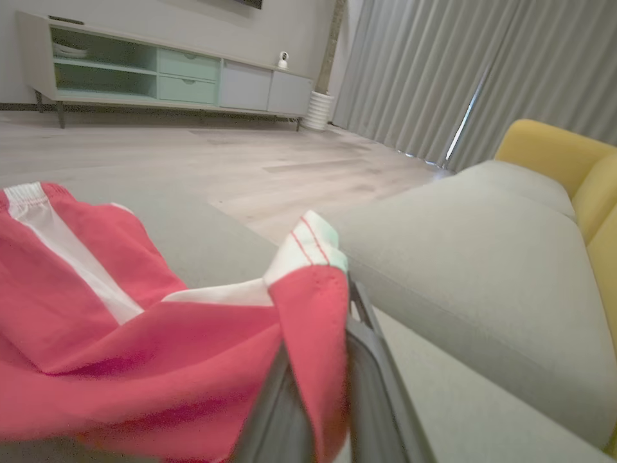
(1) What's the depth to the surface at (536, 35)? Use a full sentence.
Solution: Looking through the camera, the surface at (536, 35) is about 274.9 centimeters away.
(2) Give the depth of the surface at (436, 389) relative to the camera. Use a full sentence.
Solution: Measured from the camera, the surface at (436, 389) is 26.5 centimeters away.
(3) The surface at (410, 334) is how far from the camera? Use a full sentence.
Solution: Measured from the camera, the surface at (410, 334) is 34.7 centimeters away.
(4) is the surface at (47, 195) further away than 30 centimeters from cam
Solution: no
